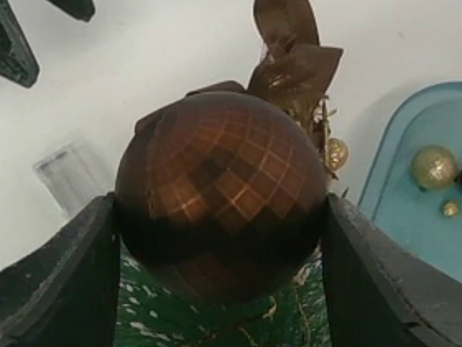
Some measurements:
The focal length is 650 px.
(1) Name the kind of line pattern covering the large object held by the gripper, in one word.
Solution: grid
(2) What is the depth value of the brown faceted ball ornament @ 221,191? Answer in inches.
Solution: Approximately 5.2in.
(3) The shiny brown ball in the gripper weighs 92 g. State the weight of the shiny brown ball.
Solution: 92 g
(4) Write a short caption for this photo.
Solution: Gripper holding a shiny brown ball
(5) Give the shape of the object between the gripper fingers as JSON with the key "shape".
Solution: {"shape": "sphere"}
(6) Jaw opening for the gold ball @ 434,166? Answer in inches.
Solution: 1.5in
